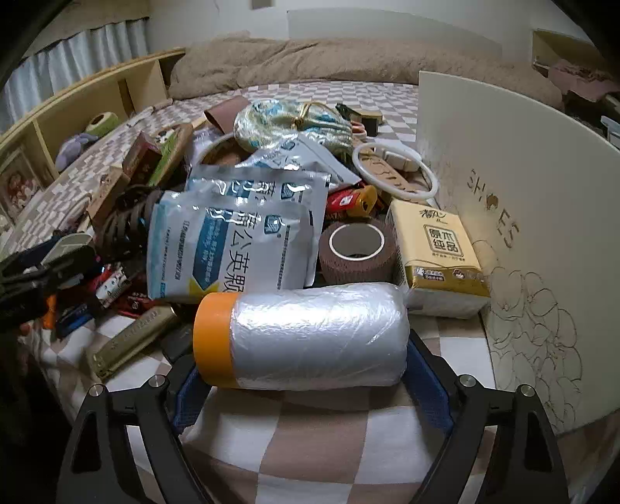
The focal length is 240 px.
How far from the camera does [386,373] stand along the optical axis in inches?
3.02

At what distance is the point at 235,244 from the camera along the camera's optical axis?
0.110 m

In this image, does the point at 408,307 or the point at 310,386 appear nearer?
the point at 310,386

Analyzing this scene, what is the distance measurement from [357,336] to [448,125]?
0.165 meters

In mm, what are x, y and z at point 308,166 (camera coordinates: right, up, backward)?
(-2, 58, -135)

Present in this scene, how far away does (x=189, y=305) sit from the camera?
0.385ft

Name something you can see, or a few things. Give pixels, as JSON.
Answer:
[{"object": "masking-film roll", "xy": [302, 337]}]

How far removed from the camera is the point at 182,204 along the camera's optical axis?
111 mm

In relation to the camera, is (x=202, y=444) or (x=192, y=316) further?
(x=192, y=316)

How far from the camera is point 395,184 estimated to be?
0.171 metres

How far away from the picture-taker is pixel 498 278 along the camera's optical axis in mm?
91

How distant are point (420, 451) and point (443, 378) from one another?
3.8 centimetres

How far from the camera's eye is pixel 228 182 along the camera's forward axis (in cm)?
13.0

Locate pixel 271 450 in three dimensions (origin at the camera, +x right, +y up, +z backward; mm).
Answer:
(-16, -75, -74)

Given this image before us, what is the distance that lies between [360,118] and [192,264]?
306 millimetres

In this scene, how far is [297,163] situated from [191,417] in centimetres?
14.1

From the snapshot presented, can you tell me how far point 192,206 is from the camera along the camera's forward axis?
0.367ft

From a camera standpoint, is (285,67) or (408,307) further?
(285,67)
